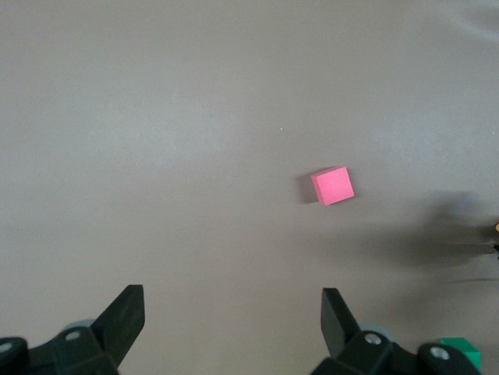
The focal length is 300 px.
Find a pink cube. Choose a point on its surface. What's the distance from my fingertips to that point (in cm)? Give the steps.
Where the fingertips would meet: at (232, 305), depth ≈ 16.4 cm
Pink cube: at (331, 183), depth ≈ 57.9 cm
Forward = object depth - fingertip depth = 57.9 - 16.4 = 41.5 cm
Right of the fingertips ≈ 16.3 cm
Down from the fingertips ≈ -7.7 cm
Straight-line distance = √(forward² + right² + down²) = √(41.5² + 16.3² + (-7.7)²) = 45.2 cm
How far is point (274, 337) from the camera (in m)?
0.673
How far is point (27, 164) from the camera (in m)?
0.652
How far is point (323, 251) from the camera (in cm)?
65.0
